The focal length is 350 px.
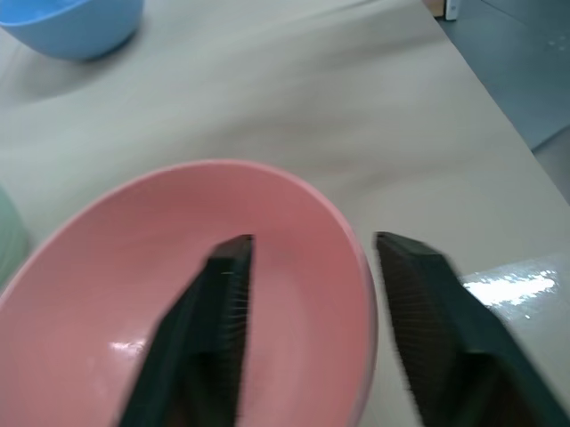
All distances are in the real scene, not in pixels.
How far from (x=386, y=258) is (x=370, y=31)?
24.3 centimetres

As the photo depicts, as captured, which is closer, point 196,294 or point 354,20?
point 196,294

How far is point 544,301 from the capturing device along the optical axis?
0.491 ft

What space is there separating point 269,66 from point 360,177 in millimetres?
139

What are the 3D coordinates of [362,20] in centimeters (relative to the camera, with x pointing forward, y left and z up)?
(28.4, -6.3, 15.9)

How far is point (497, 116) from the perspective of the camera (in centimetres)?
20.5

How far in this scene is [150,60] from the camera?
330 mm

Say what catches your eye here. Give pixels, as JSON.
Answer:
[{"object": "pink bowl", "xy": [134, 268]}]

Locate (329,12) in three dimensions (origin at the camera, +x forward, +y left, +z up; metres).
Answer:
(0.300, -0.037, 0.175)

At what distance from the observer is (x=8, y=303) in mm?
150

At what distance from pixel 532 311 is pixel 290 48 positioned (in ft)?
0.817

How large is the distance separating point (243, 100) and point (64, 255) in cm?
16.7

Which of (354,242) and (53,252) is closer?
(354,242)

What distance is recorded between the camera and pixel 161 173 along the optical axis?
16.1 centimetres

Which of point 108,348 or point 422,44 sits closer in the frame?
point 108,348

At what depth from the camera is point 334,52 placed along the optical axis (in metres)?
0.272

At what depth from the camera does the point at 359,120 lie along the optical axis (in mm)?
230

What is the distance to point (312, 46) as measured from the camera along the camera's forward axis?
282 millimetres
